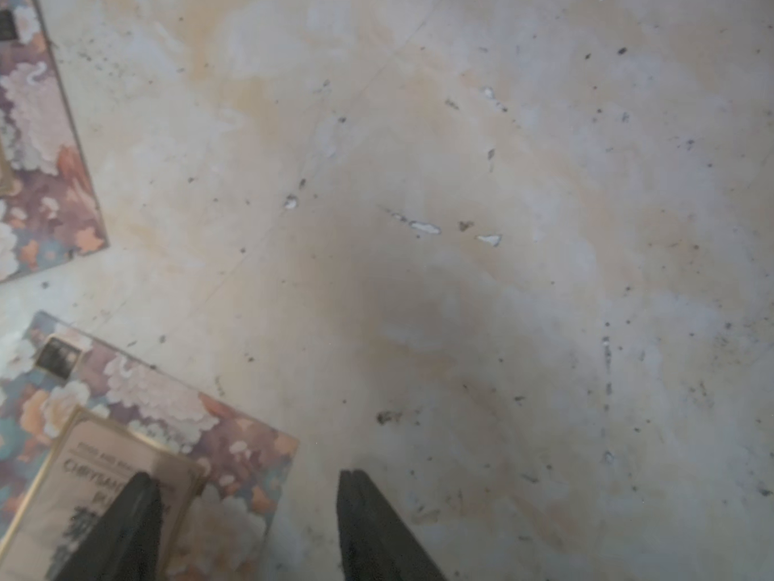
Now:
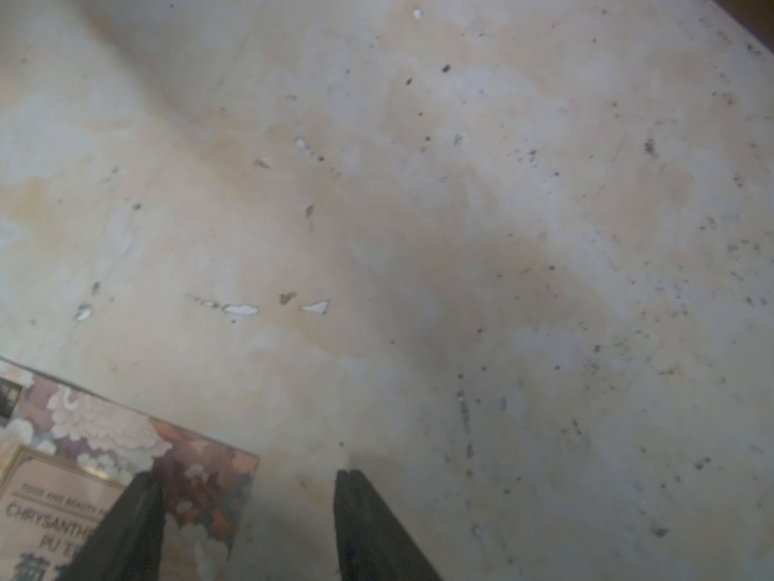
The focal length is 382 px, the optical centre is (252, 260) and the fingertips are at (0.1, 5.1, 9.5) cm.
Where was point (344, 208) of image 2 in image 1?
[521, 158]
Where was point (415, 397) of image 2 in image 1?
[567, 334]
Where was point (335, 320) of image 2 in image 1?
[505, 253]
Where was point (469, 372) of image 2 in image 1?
[615, 322]
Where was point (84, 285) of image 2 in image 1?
[293, 179]
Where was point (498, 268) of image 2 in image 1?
[649, 237]
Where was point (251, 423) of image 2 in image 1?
[425, 328]
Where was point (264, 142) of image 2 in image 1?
[456, 85]
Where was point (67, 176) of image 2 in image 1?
[285, 81]
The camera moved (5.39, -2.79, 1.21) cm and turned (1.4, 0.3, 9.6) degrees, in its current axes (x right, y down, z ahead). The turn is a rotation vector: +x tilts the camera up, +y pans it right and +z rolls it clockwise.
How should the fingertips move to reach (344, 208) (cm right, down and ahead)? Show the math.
Same point in image 1: (521, 158)
Lens distortion: small
Without the rotation = (521, 158) rotated by (-1.4, -0.3, -9.6) degrees = (496, 126)
Shift in x = 496 - 344 = 152 px
Pixels from centre = 496 - 252 = 244 px
Depth = (focal length * move right - pixels from centre * move ahead) / shift = (382 * 5.39 - 244 * 1.21) / 152 = (2058.98 - 295.24) / 152 = 1763.74 / 152 = 11.6 cm
Right of the camera = (x - centre x) * depth / focal length = (344 - 252) * 11.6 / 382 = 2.8 cm
Down from the camera = (y - centre y) * depth / focal length = (208 - 260) * 11.6 / 382 = -1.6 cm
Offset = (right, down, depth) - fingertips = (2.8, -1.6, 11.6) - (0.1, 5.1, 9.5) = (2.7, -6.7, 2.1) cm
Between the fingers? no
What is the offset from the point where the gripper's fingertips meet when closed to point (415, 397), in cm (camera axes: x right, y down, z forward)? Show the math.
Same point in image 1: (567, 334)
Lens distortion: small
Without the rotation = (567, 334) rotated by (-1.4, -0.3, -9.6) degrees = (573, 290)
Shift in x = 573 - 415 = 158 px
Pixels from centre = 573 - 252 = 321 px
Depth = (focal length * move right - pixels from centre * move ahead) / shift = (382 * 5.39 - 321 * 1.21) / 158 = (2058.98 - 388.41) / 158 = 1670.57 / 158 = 10.6 cm
Right of the camera ~ 4.5 cm
Down from the camera ~ 3.5 cm
Offset = (right, down, depth) - fingertips = (4.5, 3.5, 10.6) - (0.1, 5.1, 9.5) = (4.4, -1.6, 1.1) cm
Between the fingers? no
